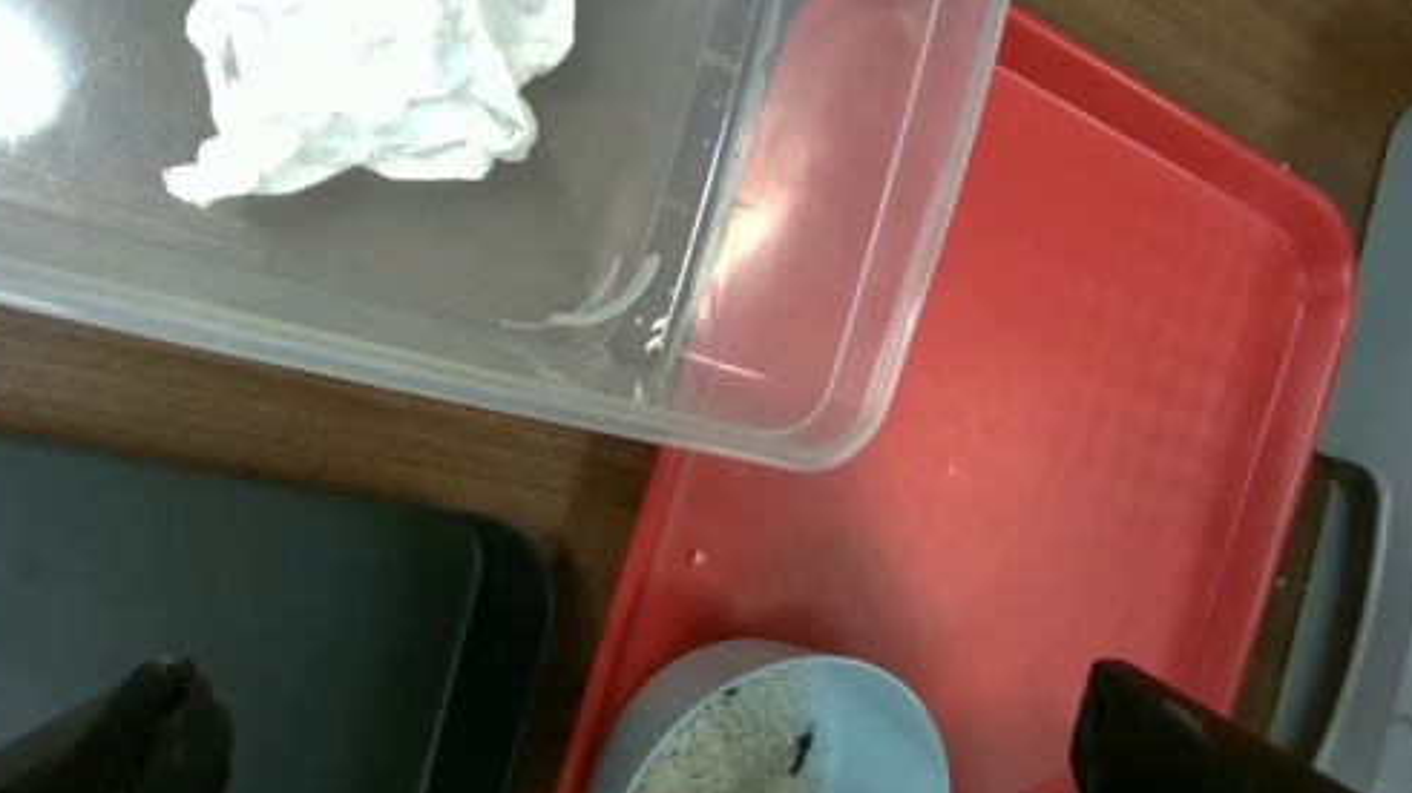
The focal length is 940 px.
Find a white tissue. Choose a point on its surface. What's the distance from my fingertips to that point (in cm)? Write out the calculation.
Where the fingertips would meet: at (645, 710), depth ≈ 9.5 cm
White tissue: at (378, 47), depth ≈ 21.4 cm
Ahead = object depth - fingertip depth = 21.4 - 9.5 = 11.9 cm
Right of the fingertips ≈ -6.3 cm
Down from the fingertips ≈ -11.0 cm
Straight-line distance = √(ahead² + right² + down²) = √(11.9² + (-6.3)² + (-11.0)²) = 17.4 cm
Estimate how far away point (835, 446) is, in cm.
19.6
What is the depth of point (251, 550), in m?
0.250
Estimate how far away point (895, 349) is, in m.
0.199
